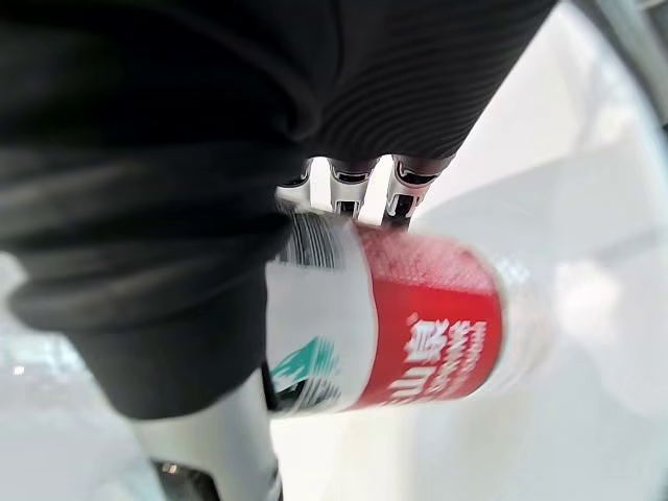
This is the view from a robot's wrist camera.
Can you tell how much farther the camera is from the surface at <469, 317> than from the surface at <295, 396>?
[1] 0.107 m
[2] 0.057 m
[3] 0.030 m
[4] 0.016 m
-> 3
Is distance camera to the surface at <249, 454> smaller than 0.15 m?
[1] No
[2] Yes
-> 2
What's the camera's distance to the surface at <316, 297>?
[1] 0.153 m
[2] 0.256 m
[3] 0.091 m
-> 3
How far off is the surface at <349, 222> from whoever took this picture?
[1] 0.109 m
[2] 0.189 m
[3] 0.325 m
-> 1
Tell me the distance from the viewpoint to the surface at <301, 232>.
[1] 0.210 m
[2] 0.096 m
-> 2
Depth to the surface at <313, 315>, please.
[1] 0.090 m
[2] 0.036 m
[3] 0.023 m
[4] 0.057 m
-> 1
